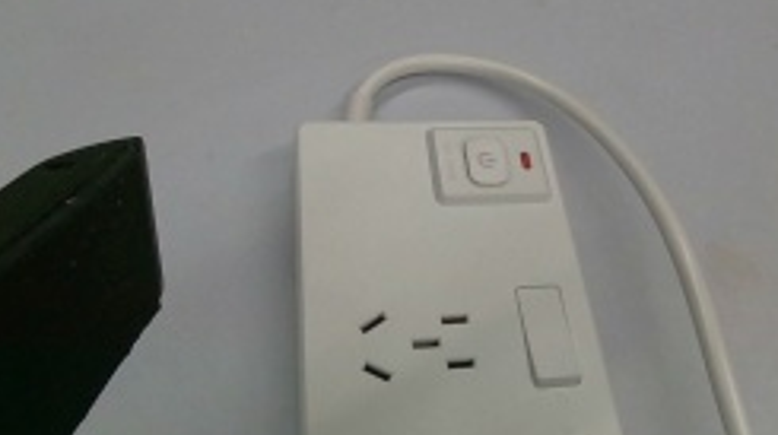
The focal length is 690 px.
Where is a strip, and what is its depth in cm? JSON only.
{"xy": [455, 347], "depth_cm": 19.2}
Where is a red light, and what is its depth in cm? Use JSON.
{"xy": [528, 160], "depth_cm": 22.9}
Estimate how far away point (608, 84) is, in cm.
29.0
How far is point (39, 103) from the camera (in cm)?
23.9
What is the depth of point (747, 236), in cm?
26.0
